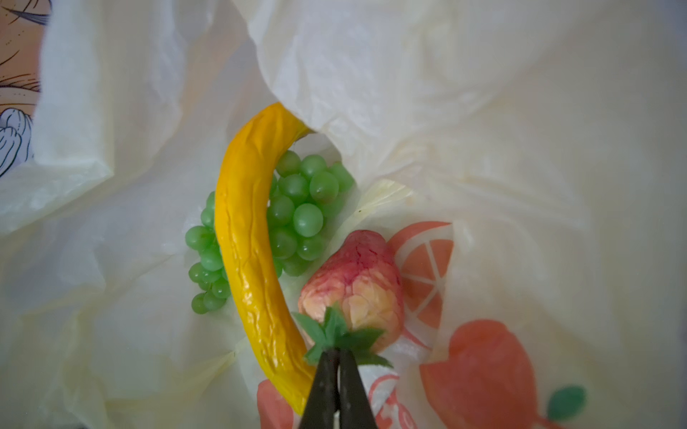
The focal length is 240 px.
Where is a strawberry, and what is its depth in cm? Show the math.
Position in the image: (356, 282)
Edges: (322, 264), (403, 306)
Size in pixels = √((403 - 322)² + (306 - 264)²) = 91 px
True size ≈ 4.2 cm
Depth = focal length × true size / size in pixels = 240 × 4.2 / 91 = 11.1 cm
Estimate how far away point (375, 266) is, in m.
0.11
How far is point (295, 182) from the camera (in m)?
0.14
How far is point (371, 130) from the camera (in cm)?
6.1
